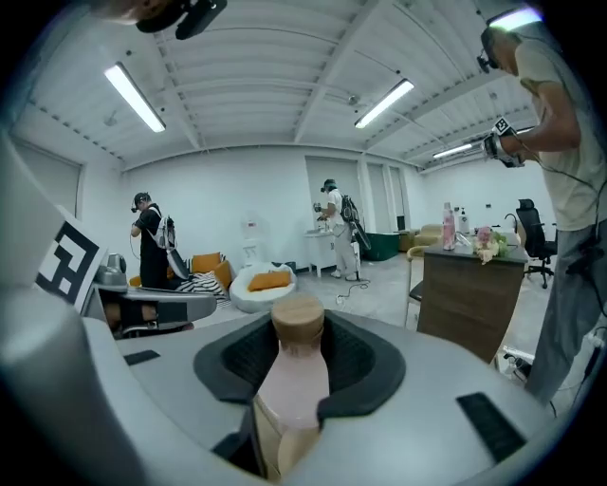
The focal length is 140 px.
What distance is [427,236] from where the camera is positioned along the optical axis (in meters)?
2.518

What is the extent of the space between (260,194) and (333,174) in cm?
179.6

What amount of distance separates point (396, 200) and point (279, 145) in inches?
145.71

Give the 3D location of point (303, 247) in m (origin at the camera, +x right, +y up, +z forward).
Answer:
(0.028, -0.143, 2.917)

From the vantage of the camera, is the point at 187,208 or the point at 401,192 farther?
the point at 401,192

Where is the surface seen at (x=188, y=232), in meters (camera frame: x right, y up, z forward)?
(-2.114, 0.152, 2.268)

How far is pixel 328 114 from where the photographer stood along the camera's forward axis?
2.044 metres

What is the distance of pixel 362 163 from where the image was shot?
10.899 feet

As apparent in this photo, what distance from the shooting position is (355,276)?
223.8 centimetres

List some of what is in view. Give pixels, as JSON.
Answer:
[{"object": "round light-brown lid", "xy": [298, 319]}]

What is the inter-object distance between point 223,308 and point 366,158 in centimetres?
452.0

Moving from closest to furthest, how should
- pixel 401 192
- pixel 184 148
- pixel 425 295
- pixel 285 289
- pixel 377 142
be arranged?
pixel 425 295 < pixel 285 289 < pixel 184 148 < pixel 377 142 < pixel 401 192

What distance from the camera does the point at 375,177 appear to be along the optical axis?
3.591 m

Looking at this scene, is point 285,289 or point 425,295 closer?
point 425,295

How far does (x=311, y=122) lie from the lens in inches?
89.21

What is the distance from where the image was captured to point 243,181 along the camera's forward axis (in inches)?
99.64

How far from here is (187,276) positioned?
1.663 m

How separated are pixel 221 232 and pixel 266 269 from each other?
1.164 meters
